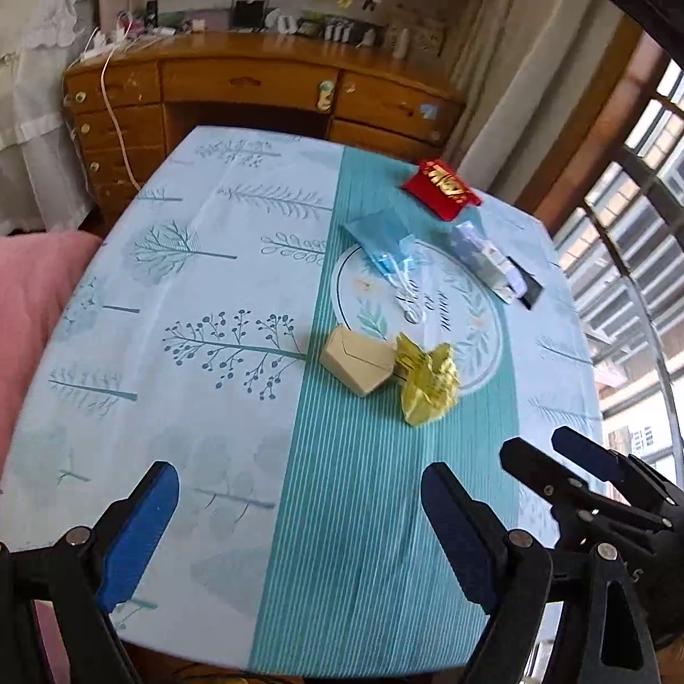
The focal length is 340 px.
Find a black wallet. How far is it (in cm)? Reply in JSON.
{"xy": [531, 285], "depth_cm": 37.2}
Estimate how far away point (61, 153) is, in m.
0.79
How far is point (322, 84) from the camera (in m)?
0.64
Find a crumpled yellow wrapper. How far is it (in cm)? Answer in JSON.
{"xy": [428, 383], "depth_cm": 25.0}
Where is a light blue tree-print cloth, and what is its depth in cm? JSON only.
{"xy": [197, 311], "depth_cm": 29.5}
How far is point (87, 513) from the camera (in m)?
0.21
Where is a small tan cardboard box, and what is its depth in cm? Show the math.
Location: (357, 361)
Opposite edges: (321, 350), (392, 374)
Apparent size = √((392 - 321)² + (374 - 350)²) = 75 px
True size ≈ 6.1 cm
Distance = focal length × true size / apparent size = 340 × 6.1 / 75 = 27.7 cm
